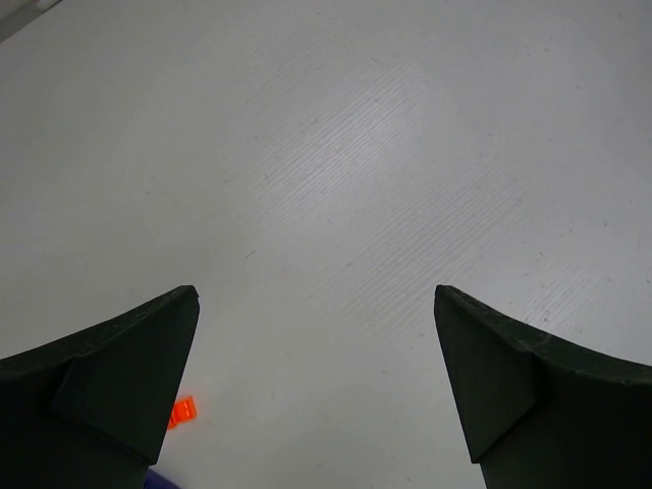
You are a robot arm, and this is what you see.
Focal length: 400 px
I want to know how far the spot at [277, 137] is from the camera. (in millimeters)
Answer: The spot at [277, 137] sits about 343 millimeters away.
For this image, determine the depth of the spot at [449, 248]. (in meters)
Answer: It's 0.345 meters away.
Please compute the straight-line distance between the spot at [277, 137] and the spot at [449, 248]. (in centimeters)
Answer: approx 17.7 centimeters
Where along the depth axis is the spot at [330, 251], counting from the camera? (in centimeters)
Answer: Roughly 33.7 centimeters from the viewpoint.
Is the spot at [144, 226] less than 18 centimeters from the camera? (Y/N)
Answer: N
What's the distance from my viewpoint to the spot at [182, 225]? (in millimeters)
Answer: Close to 329 millimeters.
